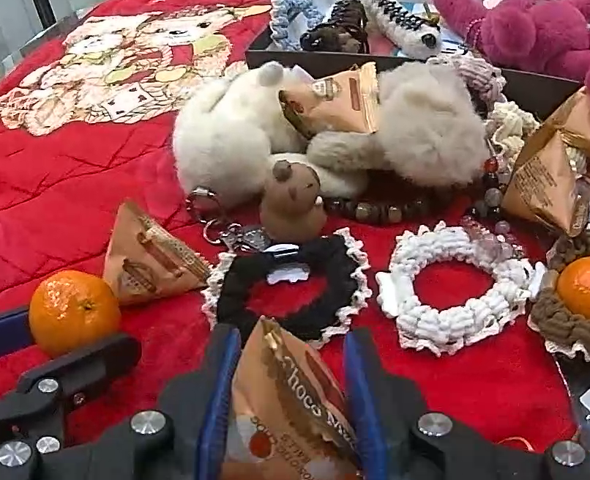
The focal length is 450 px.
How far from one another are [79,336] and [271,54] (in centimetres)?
24.5

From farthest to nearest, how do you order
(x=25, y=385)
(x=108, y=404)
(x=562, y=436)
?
(x=108, y=404) → (x=562, y=436) → (x=25, y=385)

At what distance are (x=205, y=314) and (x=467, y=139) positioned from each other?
0.492 feet

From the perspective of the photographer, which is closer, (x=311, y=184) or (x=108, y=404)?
(x=108, y=404)

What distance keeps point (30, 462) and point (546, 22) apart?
36.6cm

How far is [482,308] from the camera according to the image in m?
0.181

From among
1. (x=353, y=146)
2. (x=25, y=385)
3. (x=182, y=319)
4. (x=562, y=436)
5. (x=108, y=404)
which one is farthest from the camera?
(x=353, y=146)

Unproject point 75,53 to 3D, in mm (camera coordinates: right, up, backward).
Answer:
(-280, 235, -489)

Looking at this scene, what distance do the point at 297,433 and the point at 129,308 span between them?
14.6cm

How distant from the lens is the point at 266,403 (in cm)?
10.1

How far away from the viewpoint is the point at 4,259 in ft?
0.839

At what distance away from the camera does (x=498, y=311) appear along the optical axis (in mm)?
180

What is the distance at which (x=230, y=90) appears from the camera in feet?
0.874

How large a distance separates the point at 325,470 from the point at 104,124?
34.1 centimetres

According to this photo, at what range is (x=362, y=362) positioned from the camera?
0.352ft

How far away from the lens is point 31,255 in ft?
0.834

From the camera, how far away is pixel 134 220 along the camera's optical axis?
0.203 meters

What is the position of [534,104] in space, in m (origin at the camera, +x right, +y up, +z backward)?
(0.166, 0.091, -0.269)

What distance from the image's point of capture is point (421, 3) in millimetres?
427

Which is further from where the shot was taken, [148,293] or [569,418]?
[148,293]

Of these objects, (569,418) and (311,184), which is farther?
(311,184)

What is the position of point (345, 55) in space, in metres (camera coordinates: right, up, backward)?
(0.036, 0.130, -0.297)

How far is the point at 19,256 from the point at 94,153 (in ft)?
0.354
